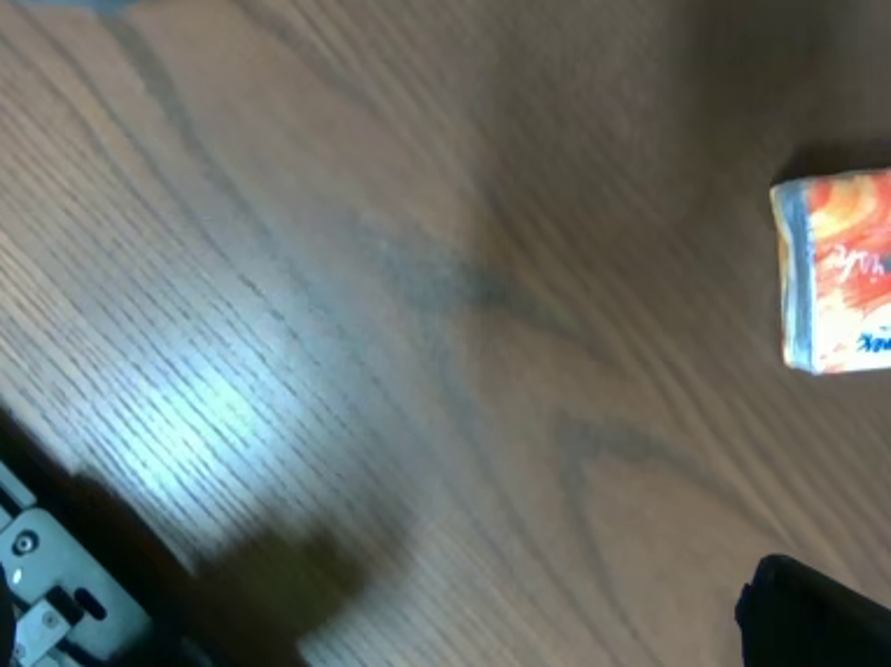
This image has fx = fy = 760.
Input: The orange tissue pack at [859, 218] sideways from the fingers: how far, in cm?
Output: right by 18
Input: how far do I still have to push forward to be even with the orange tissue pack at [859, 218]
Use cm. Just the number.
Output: 19
